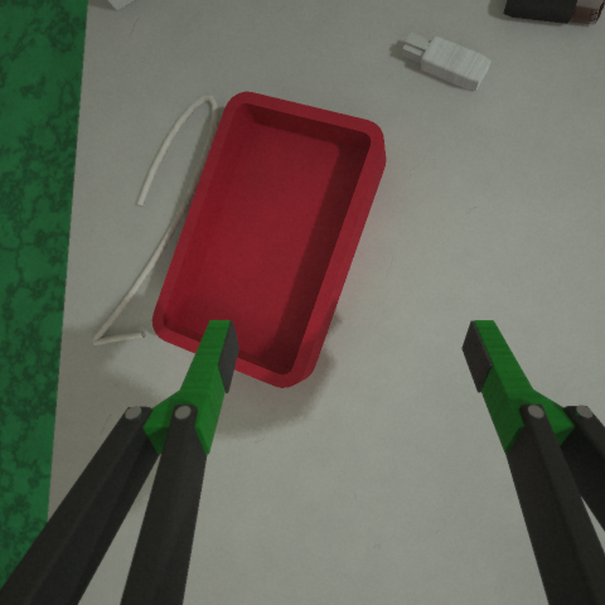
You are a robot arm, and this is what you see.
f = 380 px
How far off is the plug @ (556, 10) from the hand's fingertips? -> 9.4 inches
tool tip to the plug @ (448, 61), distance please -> 7.6 inches
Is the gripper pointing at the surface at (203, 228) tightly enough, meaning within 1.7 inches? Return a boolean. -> false
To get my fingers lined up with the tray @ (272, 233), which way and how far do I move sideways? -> left by 1.9 inches
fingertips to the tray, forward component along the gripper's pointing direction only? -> 4.6 inches
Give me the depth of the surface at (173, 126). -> 10.9 inches
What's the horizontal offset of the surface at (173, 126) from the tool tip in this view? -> left by 4.9 inches
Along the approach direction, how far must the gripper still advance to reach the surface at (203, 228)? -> 4.6 inches
